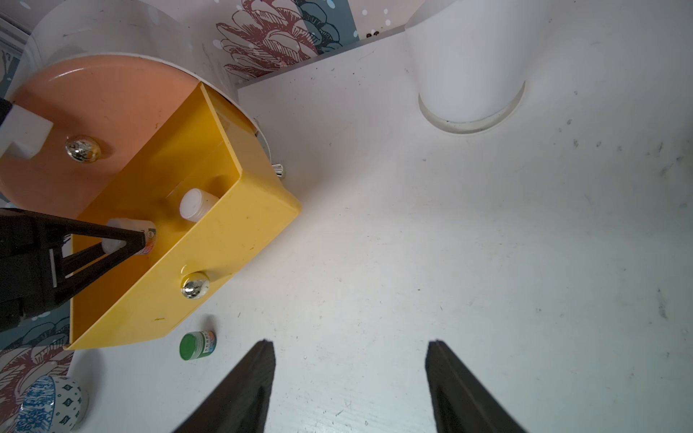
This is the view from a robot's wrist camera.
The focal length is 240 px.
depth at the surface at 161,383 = 38.3 cm
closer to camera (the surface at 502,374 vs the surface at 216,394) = the surface at 216,394
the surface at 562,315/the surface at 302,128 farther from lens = the surface at 302,128
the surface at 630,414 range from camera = 18.9 cm
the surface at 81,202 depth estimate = 25.4 cm
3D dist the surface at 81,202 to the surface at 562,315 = 48.5 cm
